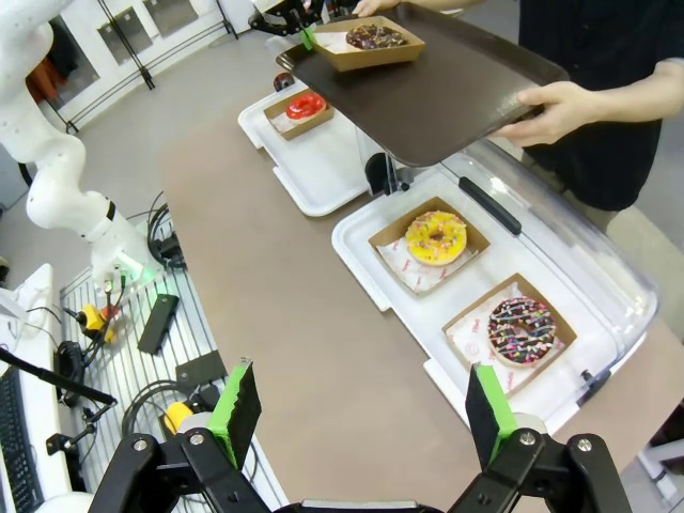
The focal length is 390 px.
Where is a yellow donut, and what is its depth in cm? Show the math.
Location: (435, 237)
Endpoints: (407, 242), (466, 234)
Size in the image = sqrt((466 - 407)**2 + (242 - 234)**2) = 60 px
True size ~ 9.2 cm
Distance = focal length * true size / size in the image = 390 * 9.2 / 60 = 59.8 cm
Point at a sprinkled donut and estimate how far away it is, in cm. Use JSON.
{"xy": [521, 323], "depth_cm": 47.1}
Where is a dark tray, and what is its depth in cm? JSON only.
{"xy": [423, 109], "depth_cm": 44.2}
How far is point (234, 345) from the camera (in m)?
0.603
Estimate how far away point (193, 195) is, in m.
0.825
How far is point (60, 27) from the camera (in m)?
2.394
